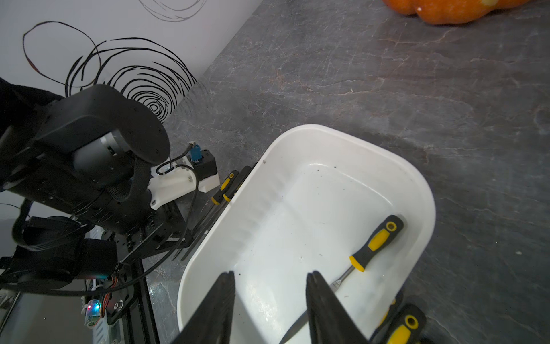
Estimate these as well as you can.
How much lateral travel brings the tool tip in line with the black-and-yellow-handled file at pixel x=390, y=227? In cm, please.
Right by 11.6 centimetres

Horizontal alignment with the white rounded plastic storage box at pixel x=325, y=184 requires moving which way, left or right?
Right

how far forward along the gripper's pointing direction is the white rounded plastic storage box at pixel x=325, y=184 relative to the finger tips
In cm, please.
Roughly 14.9 centimetres

How far does the TCP still need to travel forward to reach the level of the black-and-yellow-handled file at pixel x=390, y=227? In cm, please.
Roughly 8.3 centimetres

